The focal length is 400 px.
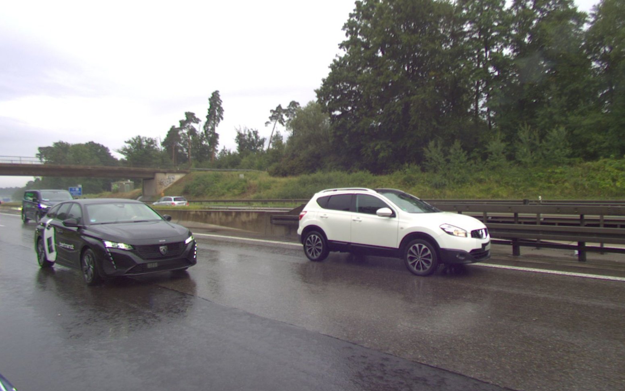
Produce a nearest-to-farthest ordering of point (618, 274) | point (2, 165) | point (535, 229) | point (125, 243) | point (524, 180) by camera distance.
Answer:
1. point (125, 243)
2. point (618, 274)
3. point (535, 229)
4. point (524, 180)
5. point (2, 165)

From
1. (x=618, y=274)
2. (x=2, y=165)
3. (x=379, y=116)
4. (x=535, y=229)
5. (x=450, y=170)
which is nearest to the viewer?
(x=618, y=274)

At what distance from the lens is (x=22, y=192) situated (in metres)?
25.3

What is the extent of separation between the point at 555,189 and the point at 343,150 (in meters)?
33.6

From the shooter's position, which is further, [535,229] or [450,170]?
[450,170]

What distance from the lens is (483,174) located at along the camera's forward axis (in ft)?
120

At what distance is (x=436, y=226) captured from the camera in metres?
7.58

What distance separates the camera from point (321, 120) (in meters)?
64.9

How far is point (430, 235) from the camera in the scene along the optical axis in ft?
24.5

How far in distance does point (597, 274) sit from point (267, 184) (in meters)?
50.9

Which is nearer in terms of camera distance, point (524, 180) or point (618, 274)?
point (618, 274)

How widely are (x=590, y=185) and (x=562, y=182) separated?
1.99 metres

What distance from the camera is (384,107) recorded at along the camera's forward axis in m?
53.5

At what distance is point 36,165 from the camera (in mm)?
61929

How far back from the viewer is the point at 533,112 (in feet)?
146

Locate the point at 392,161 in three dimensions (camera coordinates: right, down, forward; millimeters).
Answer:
(10102, -4105, 50362)

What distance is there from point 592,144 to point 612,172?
9.44m

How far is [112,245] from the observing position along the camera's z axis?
275 inches

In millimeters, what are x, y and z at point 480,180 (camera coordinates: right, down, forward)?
(15372, -1305, 36429)

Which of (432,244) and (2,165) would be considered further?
(2,165)

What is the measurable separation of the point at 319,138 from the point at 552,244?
56.3 metres

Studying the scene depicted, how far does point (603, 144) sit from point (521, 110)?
10.8 metres

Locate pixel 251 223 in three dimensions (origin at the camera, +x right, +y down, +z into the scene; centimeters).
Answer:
(-229, 105, 1541)
